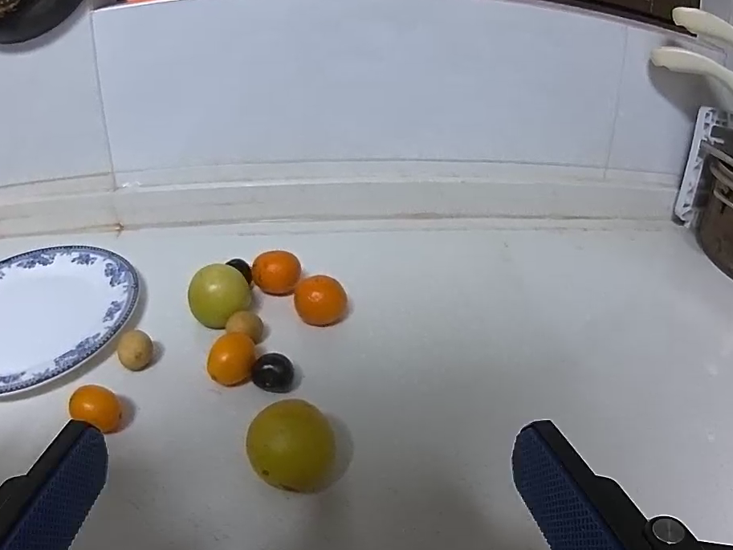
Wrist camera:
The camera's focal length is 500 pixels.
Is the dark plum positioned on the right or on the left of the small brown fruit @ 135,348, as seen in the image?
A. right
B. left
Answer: A.
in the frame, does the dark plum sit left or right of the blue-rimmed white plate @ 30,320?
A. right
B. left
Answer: A.
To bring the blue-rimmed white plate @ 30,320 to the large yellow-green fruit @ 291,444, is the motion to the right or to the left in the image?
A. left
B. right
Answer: B.
